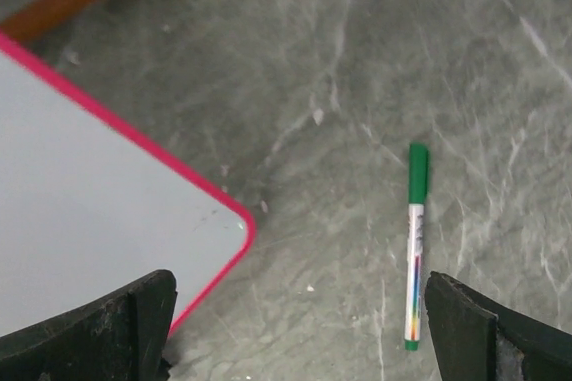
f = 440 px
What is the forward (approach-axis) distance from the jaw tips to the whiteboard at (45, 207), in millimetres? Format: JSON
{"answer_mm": 56}
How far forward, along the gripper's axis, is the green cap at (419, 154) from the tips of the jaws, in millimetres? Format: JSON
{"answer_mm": 146}
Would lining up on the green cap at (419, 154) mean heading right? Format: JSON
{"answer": true}
